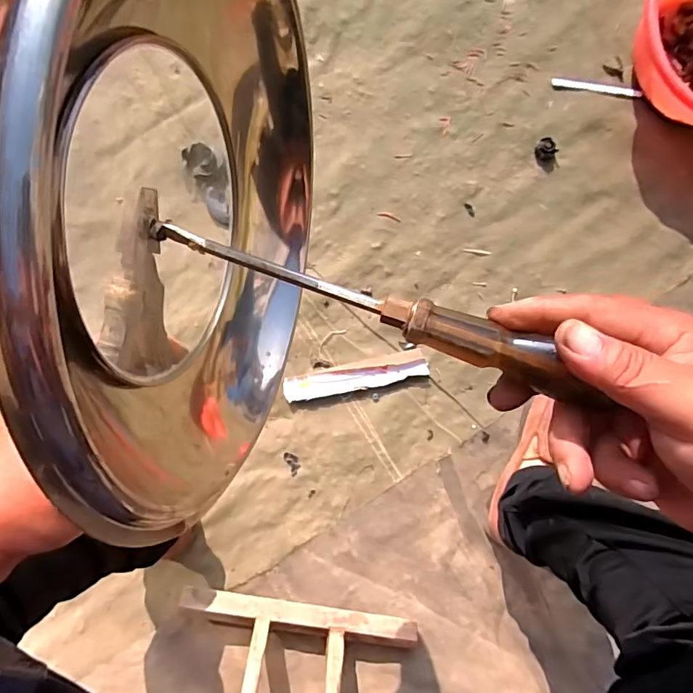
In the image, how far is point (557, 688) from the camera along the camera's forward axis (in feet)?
2.273

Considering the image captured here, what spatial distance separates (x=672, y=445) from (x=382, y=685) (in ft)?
2.185

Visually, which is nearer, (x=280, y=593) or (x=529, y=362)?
(x=529, y=362)

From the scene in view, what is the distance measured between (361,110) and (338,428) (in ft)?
1.495

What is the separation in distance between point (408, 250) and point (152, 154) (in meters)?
0.374

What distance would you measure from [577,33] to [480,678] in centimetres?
93.9

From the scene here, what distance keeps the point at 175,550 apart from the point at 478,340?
0.611m

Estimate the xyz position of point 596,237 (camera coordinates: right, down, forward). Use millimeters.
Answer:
(365, -159, 710)

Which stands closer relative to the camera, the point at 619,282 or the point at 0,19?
the point at 0,19

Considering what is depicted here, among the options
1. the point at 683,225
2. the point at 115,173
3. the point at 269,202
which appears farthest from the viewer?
the point at 683,225

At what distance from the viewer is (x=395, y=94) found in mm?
701

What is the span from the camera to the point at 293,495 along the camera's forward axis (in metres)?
0.690

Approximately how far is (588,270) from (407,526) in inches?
17.60

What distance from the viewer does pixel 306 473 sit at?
692 mm

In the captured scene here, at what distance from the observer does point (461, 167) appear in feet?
2.322

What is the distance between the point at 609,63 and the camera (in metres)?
0.712

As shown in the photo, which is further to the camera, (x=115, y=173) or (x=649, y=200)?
(x=649, y=200)

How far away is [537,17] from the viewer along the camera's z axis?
70.9cm

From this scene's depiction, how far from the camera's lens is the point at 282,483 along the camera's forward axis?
68.8cm

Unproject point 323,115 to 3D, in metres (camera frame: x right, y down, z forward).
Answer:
(-0.032, -0.327, 0.691)

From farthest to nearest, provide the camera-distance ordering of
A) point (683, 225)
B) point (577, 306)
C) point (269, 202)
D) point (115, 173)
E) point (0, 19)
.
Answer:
point (683, 225) → point (115, 173) → point (269, 202) → point (577, 306) → point (0, 19)

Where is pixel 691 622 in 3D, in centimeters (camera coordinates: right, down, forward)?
(24.0, 19.2, 33.8)

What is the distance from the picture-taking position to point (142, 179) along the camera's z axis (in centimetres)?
66.0
